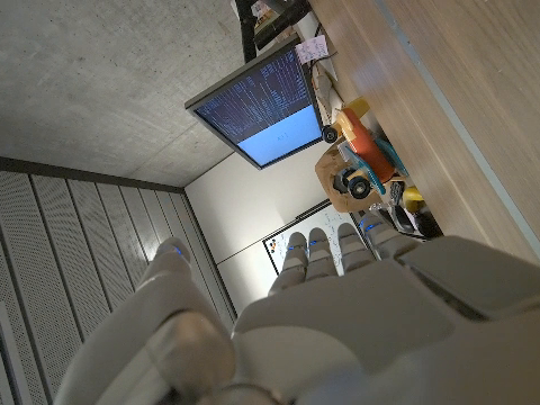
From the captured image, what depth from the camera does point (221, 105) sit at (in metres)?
0.791

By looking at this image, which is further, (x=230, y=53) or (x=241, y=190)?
(x=241, y=190)

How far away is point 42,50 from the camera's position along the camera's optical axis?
97.8cm

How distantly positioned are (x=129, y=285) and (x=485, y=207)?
1820 mm

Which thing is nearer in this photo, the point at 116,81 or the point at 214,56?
the point at 116,81

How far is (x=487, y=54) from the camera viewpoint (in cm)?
22.9

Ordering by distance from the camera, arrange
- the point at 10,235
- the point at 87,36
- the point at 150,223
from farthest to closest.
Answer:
the point at 150,223 → the point at 10,235 → the point at 87,36

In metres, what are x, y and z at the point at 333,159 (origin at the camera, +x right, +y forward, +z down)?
(0.461, 1.863, -0.286)

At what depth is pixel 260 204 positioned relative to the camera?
8.332 ft

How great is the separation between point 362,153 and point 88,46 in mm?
1193

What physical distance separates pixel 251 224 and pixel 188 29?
5.405ft

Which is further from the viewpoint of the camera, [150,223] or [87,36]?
[150,223]

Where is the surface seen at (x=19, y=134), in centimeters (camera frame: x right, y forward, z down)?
(-126.9, 122.2, -31.5)

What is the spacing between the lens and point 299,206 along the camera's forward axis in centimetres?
242.6

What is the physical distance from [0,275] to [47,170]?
26.18 inches

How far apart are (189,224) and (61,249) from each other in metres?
1.262

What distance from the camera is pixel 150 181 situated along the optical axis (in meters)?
2.298

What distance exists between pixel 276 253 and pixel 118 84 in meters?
1.594

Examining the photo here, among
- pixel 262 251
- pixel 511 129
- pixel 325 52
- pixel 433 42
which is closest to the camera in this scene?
pixel 511 129

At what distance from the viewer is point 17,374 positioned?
3.052 feet

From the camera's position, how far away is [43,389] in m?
0.973

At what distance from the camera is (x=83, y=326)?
1232mm

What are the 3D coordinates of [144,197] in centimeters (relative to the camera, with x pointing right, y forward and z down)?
(-110.0, 213.7, -3.7)
